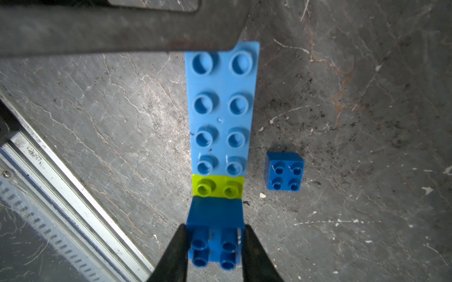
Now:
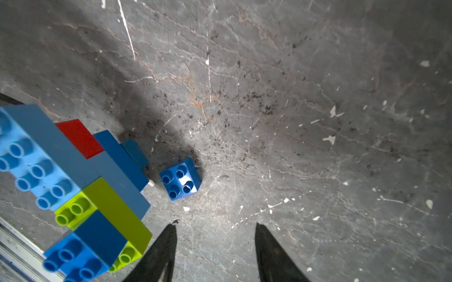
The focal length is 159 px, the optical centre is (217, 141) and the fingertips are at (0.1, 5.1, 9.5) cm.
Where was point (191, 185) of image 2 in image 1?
[298, 184]
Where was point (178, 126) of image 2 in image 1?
[304, 118]
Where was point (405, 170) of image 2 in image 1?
out of view
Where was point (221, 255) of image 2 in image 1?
[271, 241]
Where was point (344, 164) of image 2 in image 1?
[421, 212]
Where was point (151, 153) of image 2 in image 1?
[258, 132]
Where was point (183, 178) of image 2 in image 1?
[296, 176]
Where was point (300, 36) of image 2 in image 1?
out of view
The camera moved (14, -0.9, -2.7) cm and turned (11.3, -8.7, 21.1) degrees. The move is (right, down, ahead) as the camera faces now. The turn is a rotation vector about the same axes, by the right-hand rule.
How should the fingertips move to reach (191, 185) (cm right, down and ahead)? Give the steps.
Match in image 1: (298, 184)
Lens distortion: small
With the camera's turn undone = (298, 184) rotated by (-11.3, 8.7, -21.1) degrees = (356, 182)
Shift in x = 356 - 191 = 165 px
Pixels from centre = 356 - 217 = 139 px
Depth = (focal length * move right - pixels from centre * move ahead) / shift = (159 * 14 - 139 * (-2.7)) / 165 = (2226 - (-375.3)) / 165 = 2601.3 / 165 = 15.8 cm
Right of the camera ~ -2.6 cm
Down from the camera ~ 4.1 cm
Offset = (right, down, depth) - fingertips = (-2.6, 4.1, 15.8) - (0.1, 5.1, 9.5) = (-2.7, -1.0, 6.3) cm
Would closing now pinch that exact spot? no
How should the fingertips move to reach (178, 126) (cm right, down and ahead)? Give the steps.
Match in image 1: (304, 118)
Lens distortion: small
With the camera's turn undone = (304, 118) rotated by (-11.3, 8.7, -21.1) degrees = (325, 112)
Shift in x = 325 - 178 = 147 px
Pixels from centre = 325 - 217 = 108 px
Depth = (focal length * move right - pixels from centre * move ahead) / shift = (159 * 14 - 108 * (-2.7)) / 147 = (2226 - (-291.6)) / 147 = 2517.6 / 147 = 17.1 cm
Right of the camera = (x - centre x) * depth / focal length = (178 - 217) * 17.1 / 159 = -4.2 cm
Down from the camera = (y - centre y) * depth / focal length = (126 - 141) * 17.1 / 159 = -1.6 cm
Offset = (right, down, depth) - fingertips = (-4.2, -1.6, 17.1) - (0.1, 5.1, 9.5) = (-4.3, -6.7, 7.6) cm
Would closing now pinch that exact spot? no
